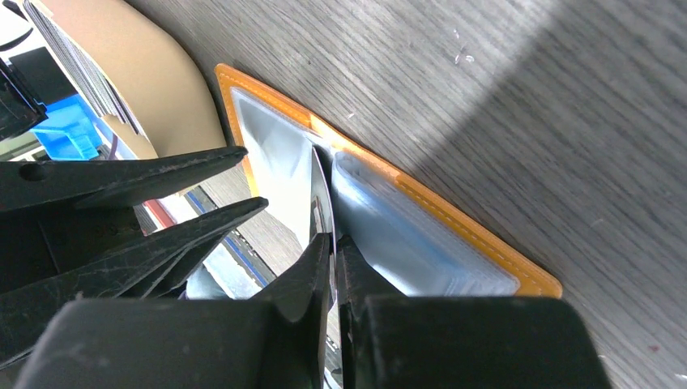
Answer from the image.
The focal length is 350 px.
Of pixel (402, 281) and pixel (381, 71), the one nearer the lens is pixel (381, 71).
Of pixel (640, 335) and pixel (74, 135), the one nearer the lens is pixel (640, 335).
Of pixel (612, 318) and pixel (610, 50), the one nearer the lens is pixel (610, 50).
